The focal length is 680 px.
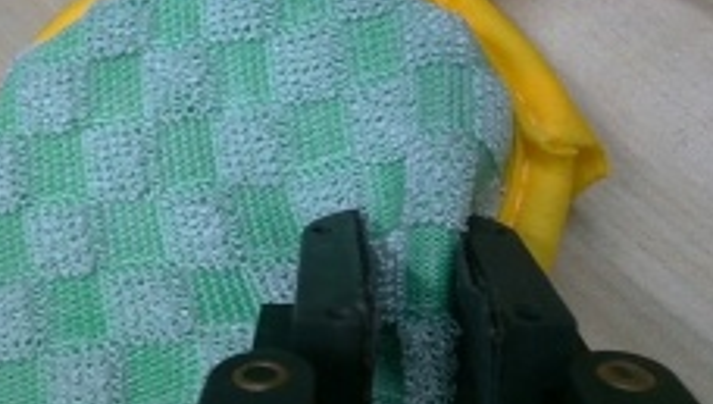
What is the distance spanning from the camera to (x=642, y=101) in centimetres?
12.4

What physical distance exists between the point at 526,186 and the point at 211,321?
50 mm

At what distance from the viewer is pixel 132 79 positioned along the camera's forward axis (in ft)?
0.385

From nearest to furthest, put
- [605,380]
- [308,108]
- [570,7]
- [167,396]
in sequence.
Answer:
[605,380], [167,396], [308,108], [570,7]

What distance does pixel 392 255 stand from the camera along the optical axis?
86mm

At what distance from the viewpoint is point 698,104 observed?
0.121 meters

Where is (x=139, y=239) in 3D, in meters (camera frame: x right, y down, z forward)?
(-0.036, 0.006, 0.111)

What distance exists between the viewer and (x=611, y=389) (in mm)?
65

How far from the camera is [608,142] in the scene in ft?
0.406

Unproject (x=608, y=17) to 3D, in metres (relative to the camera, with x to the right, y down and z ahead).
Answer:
(0.047, -0.034, 0.129)

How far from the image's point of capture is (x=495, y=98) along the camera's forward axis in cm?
9.1

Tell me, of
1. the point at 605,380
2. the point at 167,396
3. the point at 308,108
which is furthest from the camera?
the point at 308,108

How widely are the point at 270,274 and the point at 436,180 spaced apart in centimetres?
2.5

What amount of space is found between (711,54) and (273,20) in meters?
0.078

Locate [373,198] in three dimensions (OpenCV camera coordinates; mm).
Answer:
(2, 0, 90)

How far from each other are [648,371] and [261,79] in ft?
0.243

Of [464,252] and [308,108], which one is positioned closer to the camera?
[464,252]

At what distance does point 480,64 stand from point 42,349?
8.3cm

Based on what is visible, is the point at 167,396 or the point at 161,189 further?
the point at 161,189

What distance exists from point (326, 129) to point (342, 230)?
0.029 meters

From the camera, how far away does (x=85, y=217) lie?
0.373 feet

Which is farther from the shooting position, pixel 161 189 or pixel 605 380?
pixel 161 189

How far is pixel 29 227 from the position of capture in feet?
0.378
